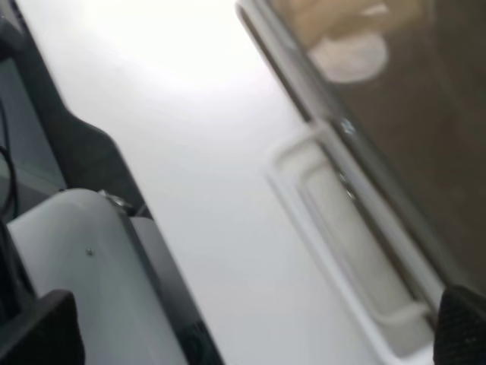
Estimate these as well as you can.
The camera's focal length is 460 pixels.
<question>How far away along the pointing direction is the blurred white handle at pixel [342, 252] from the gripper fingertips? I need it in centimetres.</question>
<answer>18.4 centimetres</answer>
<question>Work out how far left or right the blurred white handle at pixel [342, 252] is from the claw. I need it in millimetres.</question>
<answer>Right by 73 millimetres</answer>
